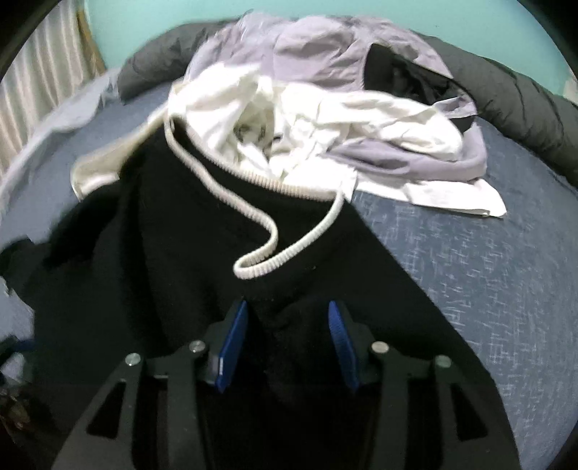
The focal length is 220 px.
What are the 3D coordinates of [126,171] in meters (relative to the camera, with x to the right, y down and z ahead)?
(-0.147, -0.069, 0.154)

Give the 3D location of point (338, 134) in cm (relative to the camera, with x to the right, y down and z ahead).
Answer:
(4.9, -11.1, 19.2)

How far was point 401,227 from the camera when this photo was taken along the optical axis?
16.8 centimetres

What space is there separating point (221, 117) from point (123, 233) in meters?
0.121

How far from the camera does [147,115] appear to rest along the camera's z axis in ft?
1.246

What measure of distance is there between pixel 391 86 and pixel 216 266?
30.5 cm

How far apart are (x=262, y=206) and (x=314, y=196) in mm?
37

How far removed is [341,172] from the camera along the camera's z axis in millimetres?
190

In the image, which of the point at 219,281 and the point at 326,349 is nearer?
the point at 326,349

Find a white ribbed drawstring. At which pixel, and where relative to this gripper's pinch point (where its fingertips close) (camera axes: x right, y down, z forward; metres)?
(273, 234), offset (-0.010, -0.045, 0.010)

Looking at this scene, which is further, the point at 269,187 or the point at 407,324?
the point at 269,187

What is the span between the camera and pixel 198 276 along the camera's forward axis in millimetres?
131

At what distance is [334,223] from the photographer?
0.492 feet

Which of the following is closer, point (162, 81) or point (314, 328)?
point (314, 328)

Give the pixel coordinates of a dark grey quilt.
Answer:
[523, 105]

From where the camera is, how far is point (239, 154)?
17.4 cm

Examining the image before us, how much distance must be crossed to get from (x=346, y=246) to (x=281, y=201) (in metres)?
0.054

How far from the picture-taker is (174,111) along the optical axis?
0.537 ft

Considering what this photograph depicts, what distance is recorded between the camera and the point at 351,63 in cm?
19.9
